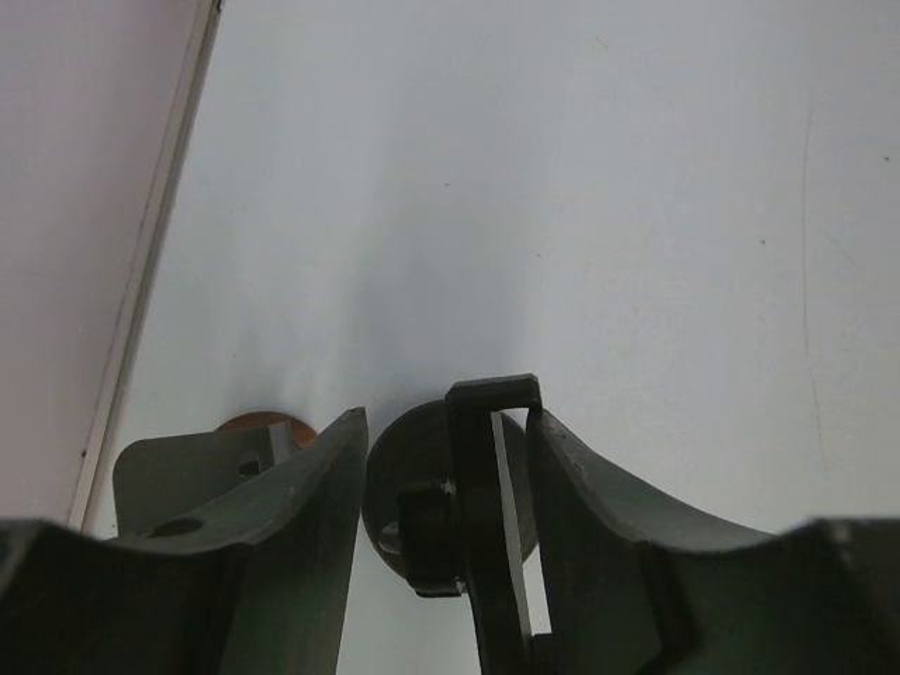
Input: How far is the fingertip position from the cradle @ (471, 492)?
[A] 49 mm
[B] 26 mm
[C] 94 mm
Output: B
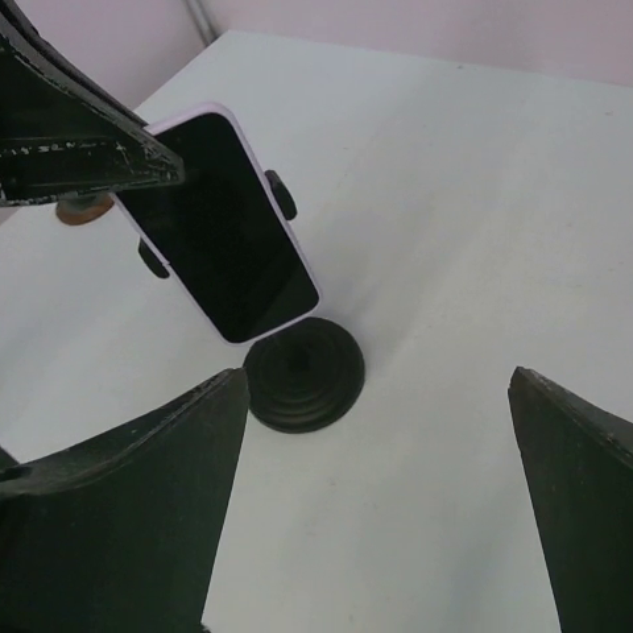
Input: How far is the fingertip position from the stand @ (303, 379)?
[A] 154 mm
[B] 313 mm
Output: B
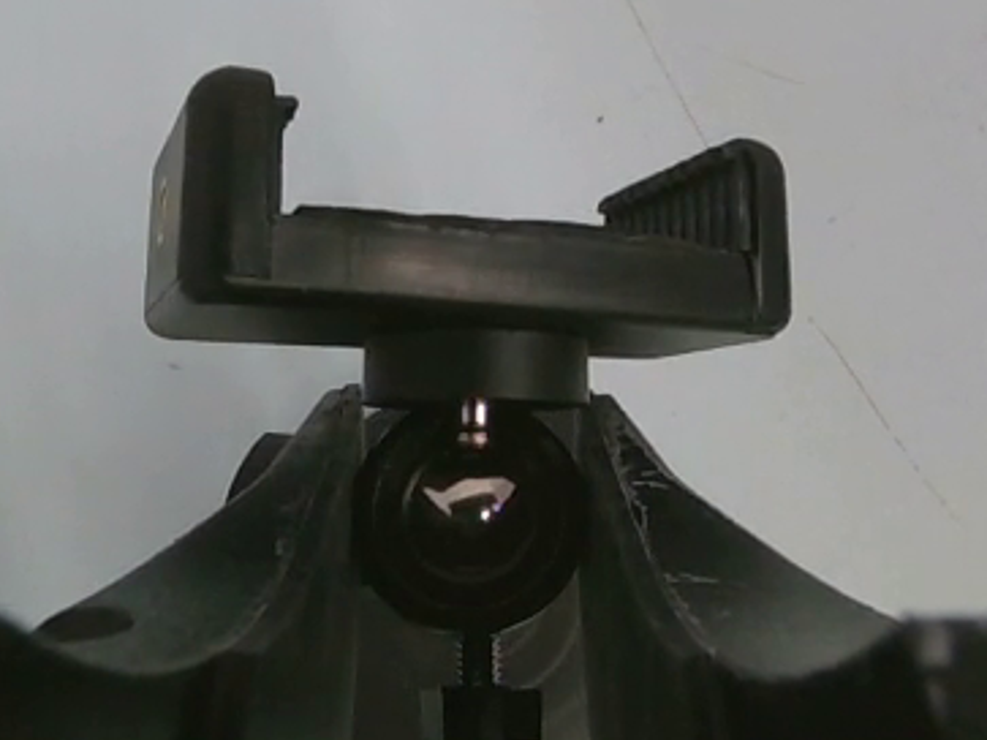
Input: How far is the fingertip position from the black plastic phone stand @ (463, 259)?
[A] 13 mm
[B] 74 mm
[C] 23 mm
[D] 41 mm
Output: D
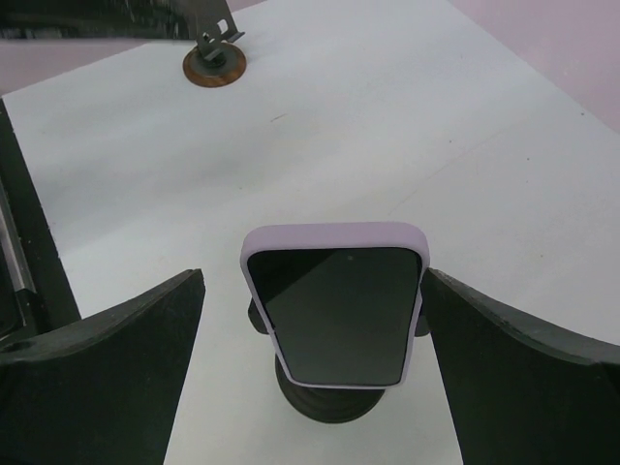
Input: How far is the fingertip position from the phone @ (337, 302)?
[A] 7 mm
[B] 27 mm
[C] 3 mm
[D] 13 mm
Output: B
